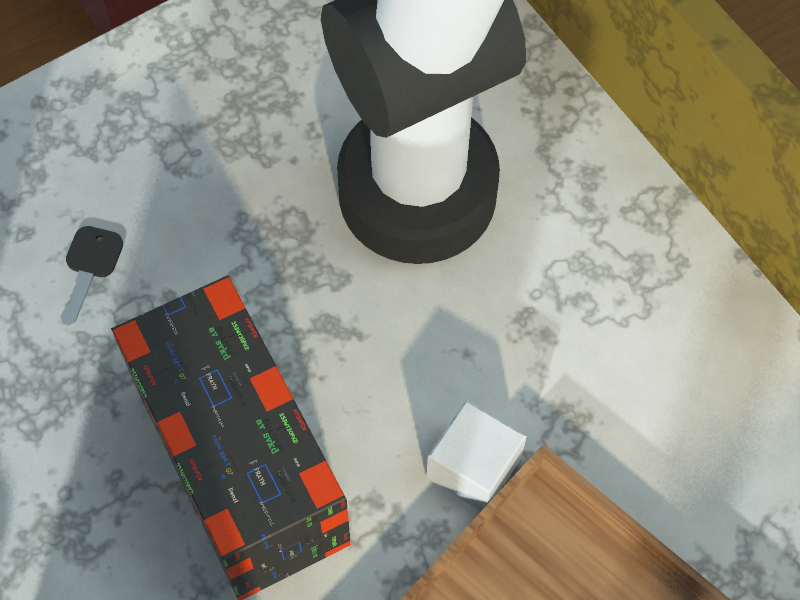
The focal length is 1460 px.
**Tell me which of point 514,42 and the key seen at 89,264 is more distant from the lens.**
key seen at 89,264

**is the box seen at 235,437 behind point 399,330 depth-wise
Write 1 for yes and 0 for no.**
0

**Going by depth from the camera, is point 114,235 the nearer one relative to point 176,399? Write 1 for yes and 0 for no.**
0

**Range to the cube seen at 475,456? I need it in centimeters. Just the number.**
70.5

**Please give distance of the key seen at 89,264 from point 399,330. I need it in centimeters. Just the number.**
17.0

